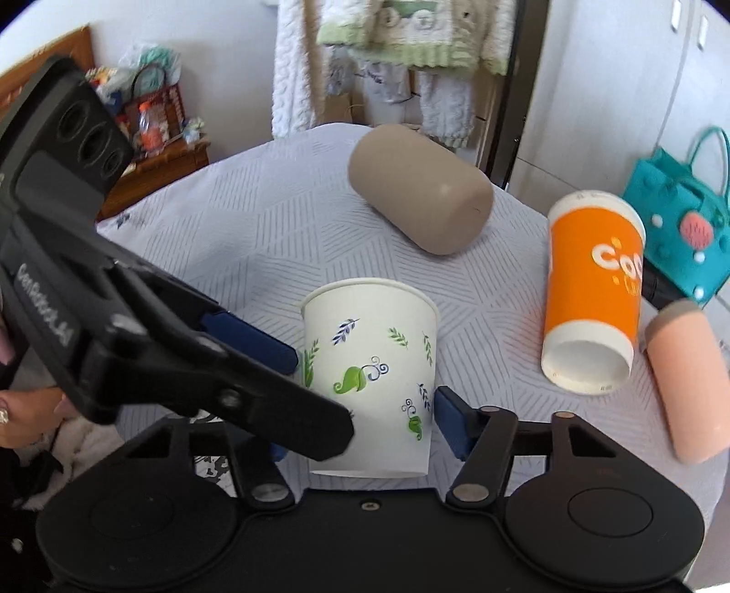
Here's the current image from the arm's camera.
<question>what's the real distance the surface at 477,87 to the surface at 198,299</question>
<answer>103.5 centimetres</answer>
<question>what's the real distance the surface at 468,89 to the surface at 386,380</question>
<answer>100.9 centimetres</answer>
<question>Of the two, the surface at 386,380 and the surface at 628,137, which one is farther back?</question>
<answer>the surface at 628,137</answer>
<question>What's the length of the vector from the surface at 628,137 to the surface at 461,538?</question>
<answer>92.3 centimetres</answer>
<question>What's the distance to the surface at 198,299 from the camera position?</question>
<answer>16.0 centimetres</answer>
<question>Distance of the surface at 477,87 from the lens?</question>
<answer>81.4 centimetres</answer>
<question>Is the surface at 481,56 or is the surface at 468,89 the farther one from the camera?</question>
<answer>the surface at 468,89</answer>
